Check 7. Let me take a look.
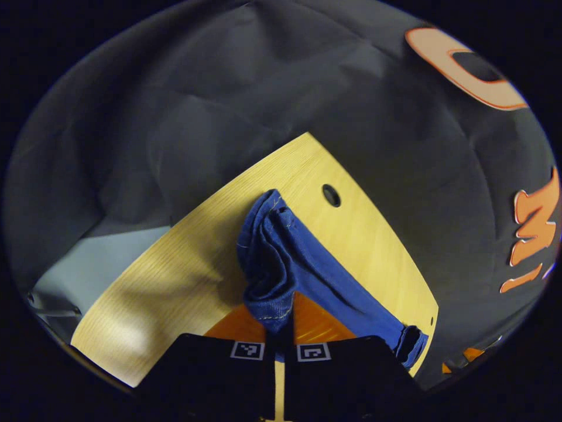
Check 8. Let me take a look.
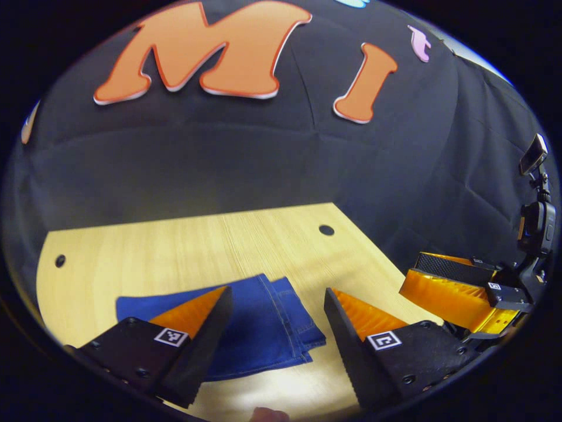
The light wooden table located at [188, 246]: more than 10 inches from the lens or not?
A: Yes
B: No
A
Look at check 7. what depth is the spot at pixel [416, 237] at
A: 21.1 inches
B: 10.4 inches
A
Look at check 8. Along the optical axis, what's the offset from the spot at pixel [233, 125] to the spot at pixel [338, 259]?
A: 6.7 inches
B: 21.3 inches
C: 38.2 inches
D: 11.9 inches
A
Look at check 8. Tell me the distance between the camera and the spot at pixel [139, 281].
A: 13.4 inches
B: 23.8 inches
A
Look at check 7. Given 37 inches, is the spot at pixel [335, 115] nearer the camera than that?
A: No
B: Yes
B
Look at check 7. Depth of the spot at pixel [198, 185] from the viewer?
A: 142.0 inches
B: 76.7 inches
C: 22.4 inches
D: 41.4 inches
C
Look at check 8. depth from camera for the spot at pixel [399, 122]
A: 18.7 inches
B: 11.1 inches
A
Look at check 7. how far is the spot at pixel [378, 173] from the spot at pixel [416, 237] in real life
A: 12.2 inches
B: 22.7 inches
A
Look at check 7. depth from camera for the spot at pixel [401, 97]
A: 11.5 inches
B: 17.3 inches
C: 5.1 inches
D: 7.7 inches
A
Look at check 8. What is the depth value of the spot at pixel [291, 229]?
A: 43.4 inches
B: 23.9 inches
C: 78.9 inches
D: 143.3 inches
B
